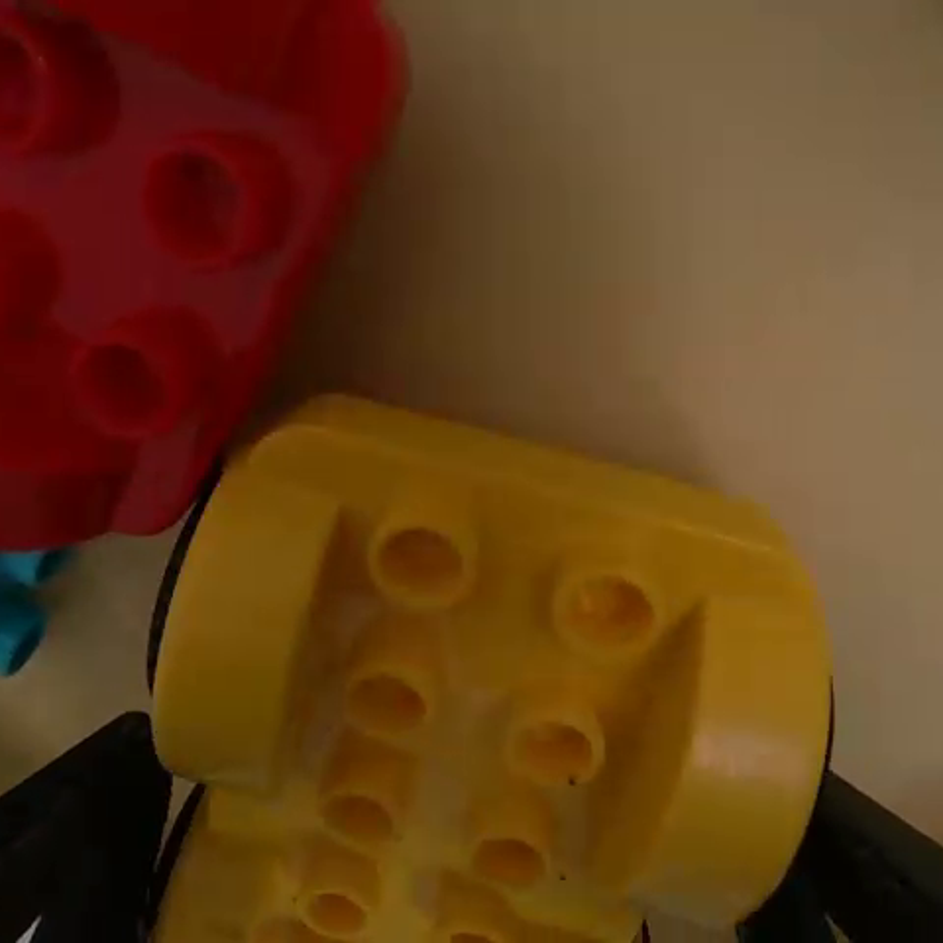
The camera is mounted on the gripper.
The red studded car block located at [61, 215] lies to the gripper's left.
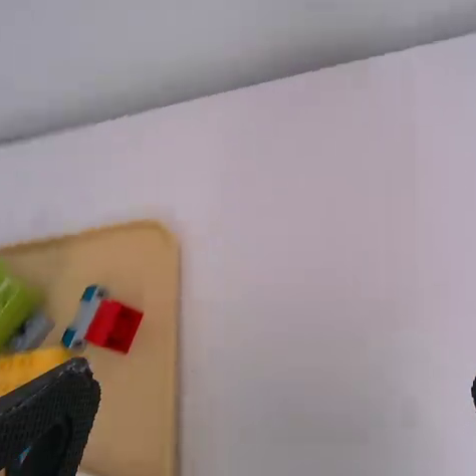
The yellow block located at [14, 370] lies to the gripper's left.
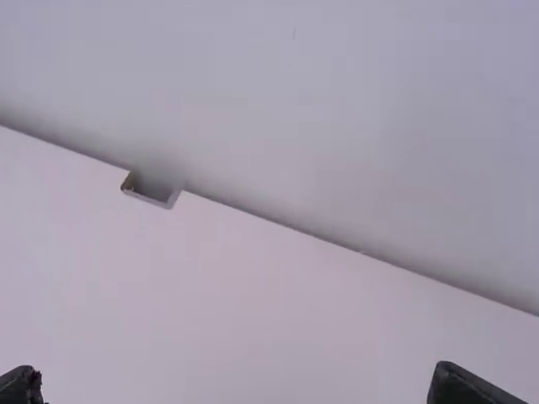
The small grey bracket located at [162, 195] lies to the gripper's left.
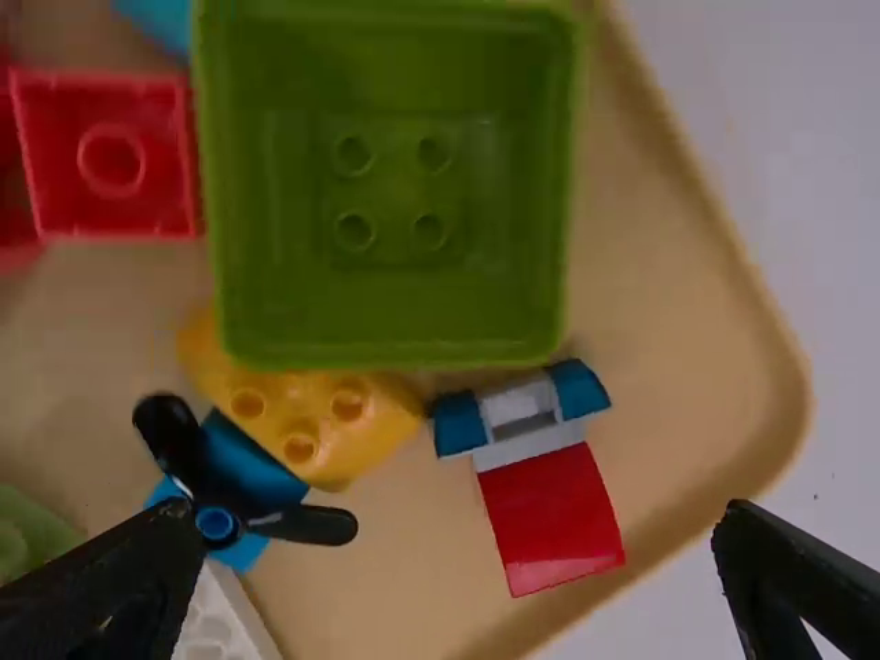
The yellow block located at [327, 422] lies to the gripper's left.
